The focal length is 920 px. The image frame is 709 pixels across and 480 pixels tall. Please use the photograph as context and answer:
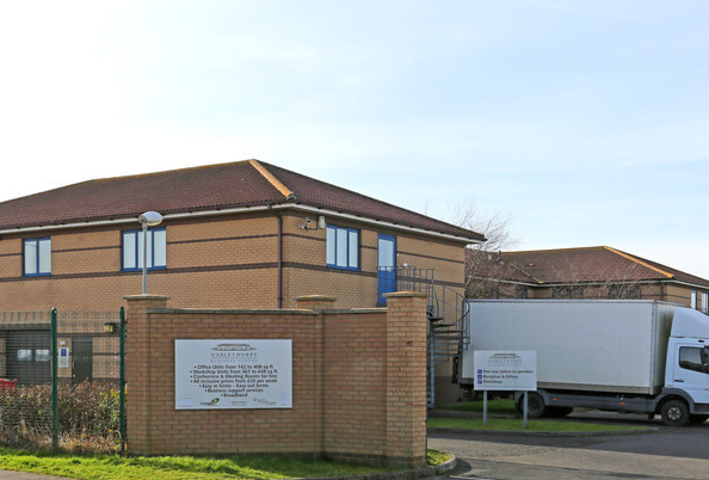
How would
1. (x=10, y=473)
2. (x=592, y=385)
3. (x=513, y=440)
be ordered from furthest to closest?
(x=592, y=385) → (x=513, y=440) → (x=10, y=473)

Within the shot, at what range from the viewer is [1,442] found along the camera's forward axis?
14228mm

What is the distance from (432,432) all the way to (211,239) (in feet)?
28.4

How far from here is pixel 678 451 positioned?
1789 cm

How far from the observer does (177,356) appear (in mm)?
13254

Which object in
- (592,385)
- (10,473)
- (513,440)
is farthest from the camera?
(592,385)

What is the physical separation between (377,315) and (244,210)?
11.6 m

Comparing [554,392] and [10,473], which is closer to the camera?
[10,473]

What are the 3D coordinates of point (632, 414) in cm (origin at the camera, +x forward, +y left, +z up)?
(2829, -843, -533)

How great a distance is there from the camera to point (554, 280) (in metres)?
52.3

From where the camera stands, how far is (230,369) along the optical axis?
13.5 meters

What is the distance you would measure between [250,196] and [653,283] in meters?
31.8

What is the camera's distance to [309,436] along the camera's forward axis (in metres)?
13.7

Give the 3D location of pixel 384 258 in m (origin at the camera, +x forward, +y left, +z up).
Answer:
(28.11, -0.92, -0.57)

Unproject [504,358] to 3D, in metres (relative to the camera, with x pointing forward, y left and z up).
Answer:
(22.68, -3.66, -2.92)

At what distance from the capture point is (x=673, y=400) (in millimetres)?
24719

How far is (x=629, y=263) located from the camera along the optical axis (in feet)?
174

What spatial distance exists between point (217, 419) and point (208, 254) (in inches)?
497

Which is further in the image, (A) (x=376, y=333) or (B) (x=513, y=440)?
(B) (x=513, y=440)

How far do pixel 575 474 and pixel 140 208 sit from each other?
650 inches

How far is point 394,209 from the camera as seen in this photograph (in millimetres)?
30851

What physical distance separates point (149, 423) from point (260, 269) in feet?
38.3

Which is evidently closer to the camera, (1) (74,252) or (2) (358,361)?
(2) (358,361)
